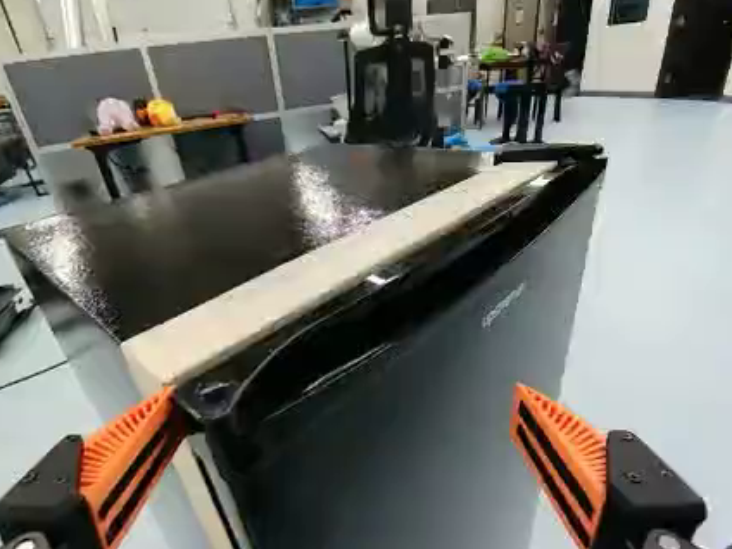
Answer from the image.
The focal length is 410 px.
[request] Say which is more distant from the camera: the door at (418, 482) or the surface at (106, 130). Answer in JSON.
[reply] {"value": "surface at (106, 130)"}
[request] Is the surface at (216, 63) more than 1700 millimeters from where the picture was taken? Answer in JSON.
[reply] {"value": true}
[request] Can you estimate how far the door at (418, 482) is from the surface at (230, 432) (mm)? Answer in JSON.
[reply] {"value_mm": 176}
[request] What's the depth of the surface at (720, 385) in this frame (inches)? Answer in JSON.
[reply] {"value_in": 46.4}
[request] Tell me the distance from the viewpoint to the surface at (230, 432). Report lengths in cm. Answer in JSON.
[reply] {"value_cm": 14.4}
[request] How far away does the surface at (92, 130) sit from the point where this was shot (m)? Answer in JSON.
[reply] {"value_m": 2.504}
